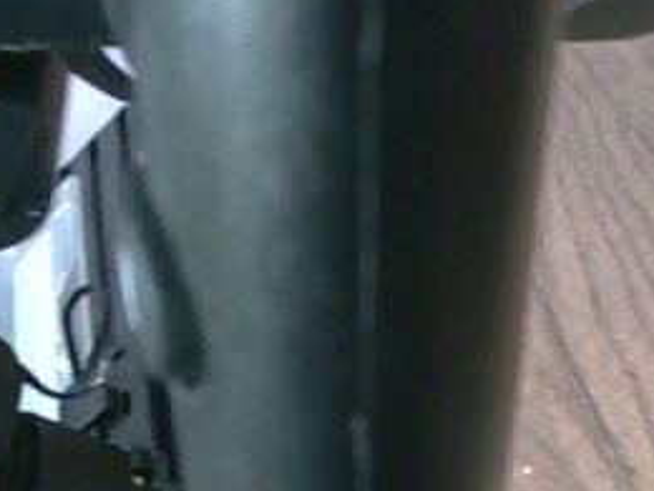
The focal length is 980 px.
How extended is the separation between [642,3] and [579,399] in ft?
0.76

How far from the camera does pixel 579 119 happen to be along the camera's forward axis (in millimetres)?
383

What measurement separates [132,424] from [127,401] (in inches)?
0.62

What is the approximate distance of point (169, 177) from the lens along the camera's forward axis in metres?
0.04

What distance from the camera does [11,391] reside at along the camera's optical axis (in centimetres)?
39.7

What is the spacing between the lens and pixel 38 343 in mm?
598

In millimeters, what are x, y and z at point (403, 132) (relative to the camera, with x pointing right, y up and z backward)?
(3, 5, -41)

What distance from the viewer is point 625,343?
32.0cm

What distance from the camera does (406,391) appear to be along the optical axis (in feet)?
0.15

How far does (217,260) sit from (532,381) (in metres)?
0.31

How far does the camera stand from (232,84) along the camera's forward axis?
0.136ft

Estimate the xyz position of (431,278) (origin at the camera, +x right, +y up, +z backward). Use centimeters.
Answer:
(0.5, -0.2, -4.4)

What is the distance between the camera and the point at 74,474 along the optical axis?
0.42 metres

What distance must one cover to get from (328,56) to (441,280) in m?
0.01

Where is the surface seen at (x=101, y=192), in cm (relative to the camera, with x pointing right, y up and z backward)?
(-14.2, 3.2, -63.8)

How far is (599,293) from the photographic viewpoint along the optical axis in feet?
1.11
